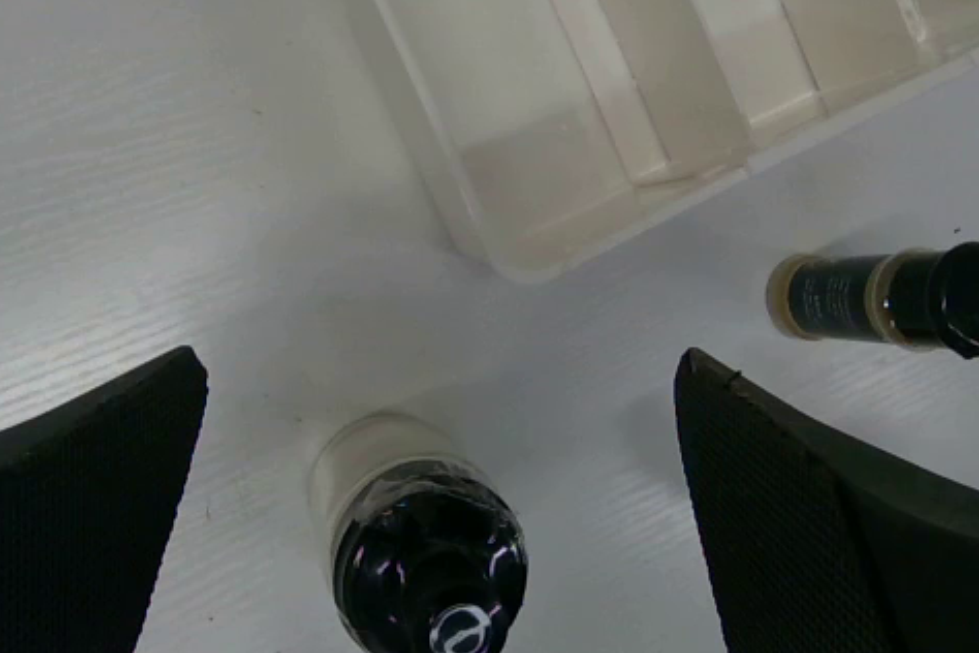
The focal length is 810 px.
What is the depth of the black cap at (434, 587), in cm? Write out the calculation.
Physical size ≈ 5.3 cm
Edges: (352, 631), (520, 543)
Size in pixels = √((520 - 352)² + (631 - 543)²) = 190 px
Depth = focal length · physical size / size in pixels = 810 · 5.3 / 190 = 22.6 cm
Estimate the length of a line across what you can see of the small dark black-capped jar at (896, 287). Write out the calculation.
Physical size ≈ 3.5 cm
Edges: (894, 255), (901, 345)
Size in pixels = √((901 - 894)² + (345 - 255)²) = 90 px
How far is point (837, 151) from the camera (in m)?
0.393
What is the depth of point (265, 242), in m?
0.329
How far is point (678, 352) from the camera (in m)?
0.371
